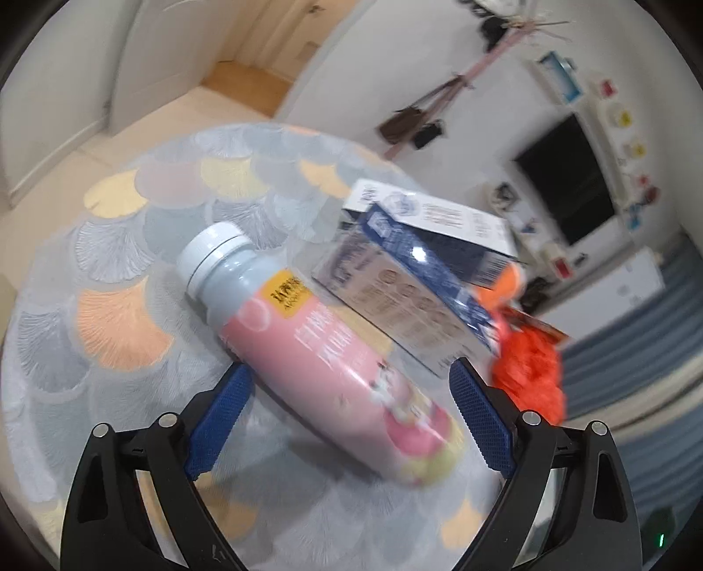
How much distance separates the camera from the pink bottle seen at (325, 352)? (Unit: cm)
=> 10.6cm.
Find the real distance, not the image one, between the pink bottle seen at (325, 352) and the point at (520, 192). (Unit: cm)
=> 204.1cm.
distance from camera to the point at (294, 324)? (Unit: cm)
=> 10.6cm.
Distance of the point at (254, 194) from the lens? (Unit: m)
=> 0.182m.
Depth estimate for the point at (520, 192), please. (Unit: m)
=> 1.575m.
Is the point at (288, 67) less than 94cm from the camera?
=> No.
